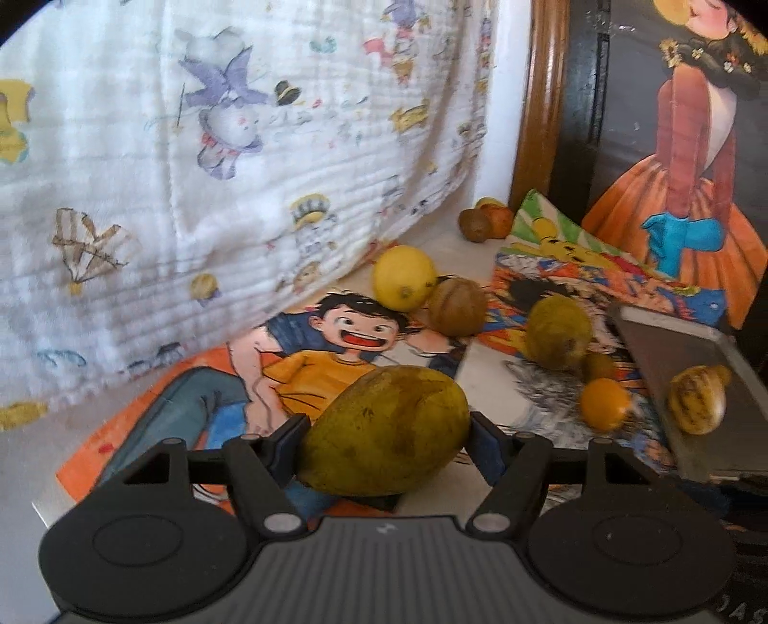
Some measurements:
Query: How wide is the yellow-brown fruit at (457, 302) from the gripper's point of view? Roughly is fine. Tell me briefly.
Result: Looks like 44 millimetres.
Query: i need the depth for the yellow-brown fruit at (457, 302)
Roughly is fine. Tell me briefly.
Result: 259 millimetres from the camera.
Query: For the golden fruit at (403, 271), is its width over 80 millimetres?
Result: No
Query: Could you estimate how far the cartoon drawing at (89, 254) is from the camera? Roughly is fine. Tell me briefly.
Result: Estimated at 94 millimetres.
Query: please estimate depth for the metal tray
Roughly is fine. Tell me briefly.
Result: 302 millimetres.
